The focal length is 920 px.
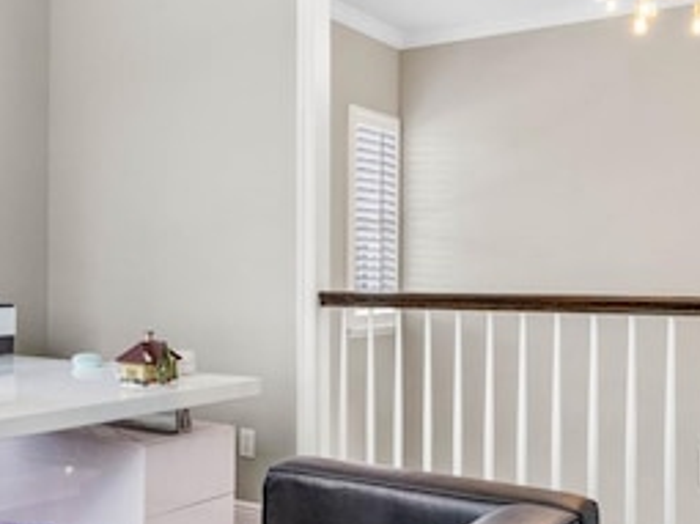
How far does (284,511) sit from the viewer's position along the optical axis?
1.98 meters

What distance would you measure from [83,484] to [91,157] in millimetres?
1973

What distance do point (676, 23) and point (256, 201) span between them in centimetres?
316

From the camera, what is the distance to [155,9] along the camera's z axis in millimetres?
4030

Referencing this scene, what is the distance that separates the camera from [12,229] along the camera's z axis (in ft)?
13.6

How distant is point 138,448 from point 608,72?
168 inches

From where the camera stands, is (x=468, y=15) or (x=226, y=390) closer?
(x=226, y=390)

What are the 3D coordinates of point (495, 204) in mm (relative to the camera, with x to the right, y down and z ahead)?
(909, -376, 6274)

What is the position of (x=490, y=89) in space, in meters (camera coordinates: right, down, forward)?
(0.88, -1.13, 6.30)

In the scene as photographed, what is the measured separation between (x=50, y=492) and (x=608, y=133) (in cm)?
429

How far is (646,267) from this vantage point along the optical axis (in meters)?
5.80

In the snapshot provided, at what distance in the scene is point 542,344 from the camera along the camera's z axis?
5908mm

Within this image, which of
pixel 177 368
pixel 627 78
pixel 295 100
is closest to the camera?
pixel 177 368

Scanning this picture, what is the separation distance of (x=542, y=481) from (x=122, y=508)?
345 cm

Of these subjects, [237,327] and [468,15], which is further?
[468,15]

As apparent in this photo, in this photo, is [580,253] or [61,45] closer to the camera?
[61,45]

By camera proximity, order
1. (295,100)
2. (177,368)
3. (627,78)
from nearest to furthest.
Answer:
1. (177,368)
2. (295,100)
3. (627,78)

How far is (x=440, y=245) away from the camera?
6.47 metres

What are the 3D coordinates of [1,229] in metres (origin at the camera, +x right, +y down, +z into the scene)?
(-1.62, -0.16, 4.07)

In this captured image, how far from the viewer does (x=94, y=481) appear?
8.78 ft

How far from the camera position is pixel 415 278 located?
259 inches

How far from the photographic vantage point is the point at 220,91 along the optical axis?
3863 millimetres

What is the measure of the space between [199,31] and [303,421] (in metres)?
1.71
